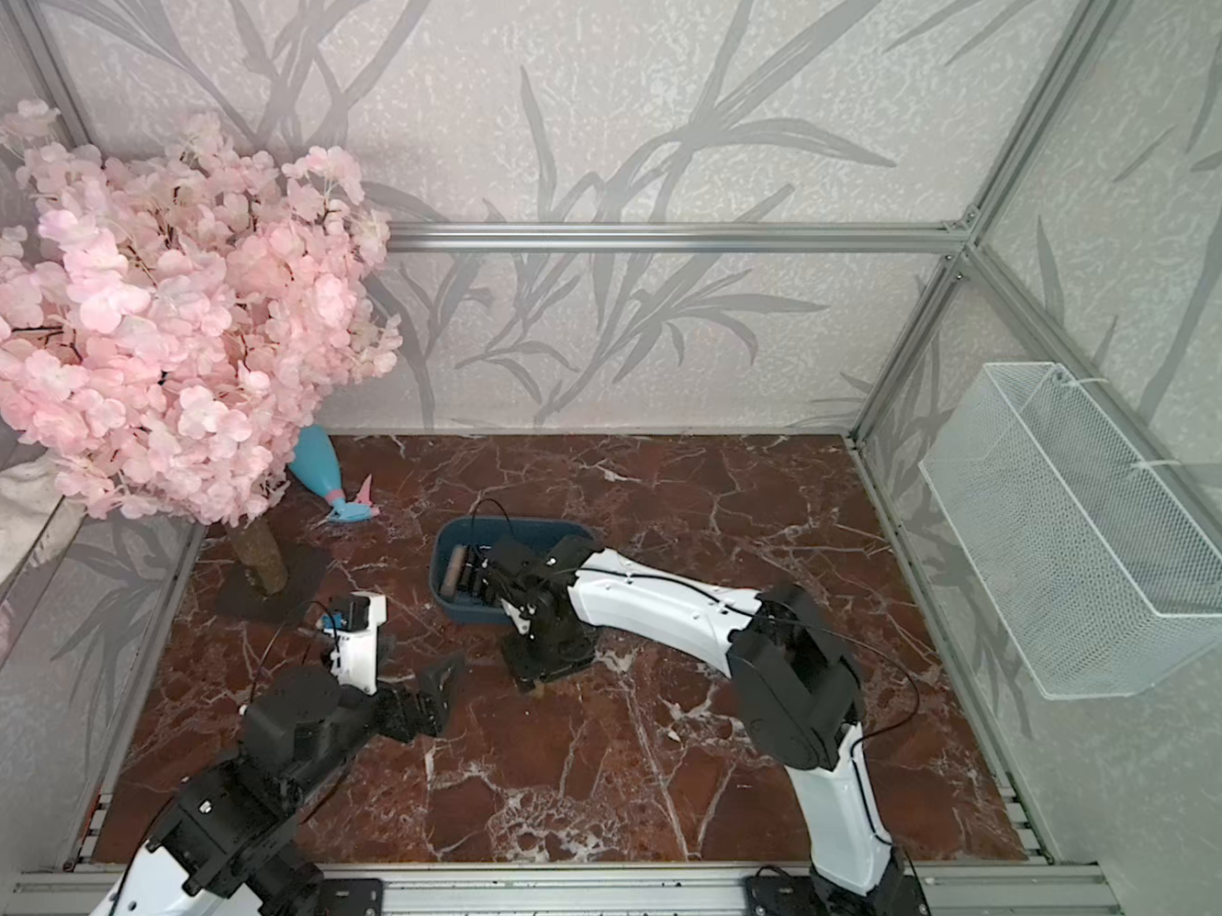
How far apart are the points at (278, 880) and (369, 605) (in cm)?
28.7
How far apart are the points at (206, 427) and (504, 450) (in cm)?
70.5
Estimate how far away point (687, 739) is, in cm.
88.2
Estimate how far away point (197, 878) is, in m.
0.491
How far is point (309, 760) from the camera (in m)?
0.550
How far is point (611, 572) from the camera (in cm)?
64.4
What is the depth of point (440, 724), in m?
0.643
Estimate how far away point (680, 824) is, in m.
0.815
